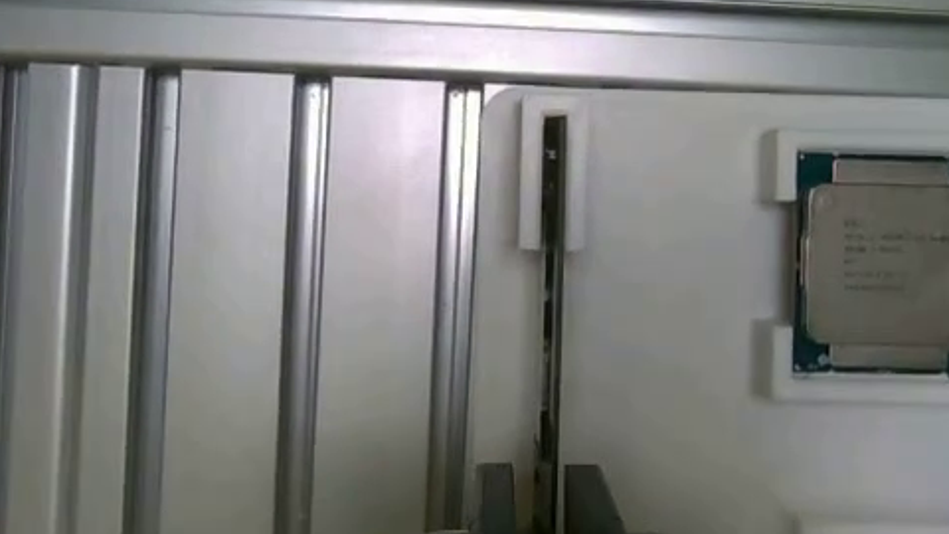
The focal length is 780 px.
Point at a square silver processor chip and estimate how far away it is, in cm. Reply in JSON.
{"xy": [894, 252], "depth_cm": 17.8}
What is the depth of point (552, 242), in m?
0.184
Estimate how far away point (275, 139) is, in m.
0.201
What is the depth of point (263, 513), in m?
0.199
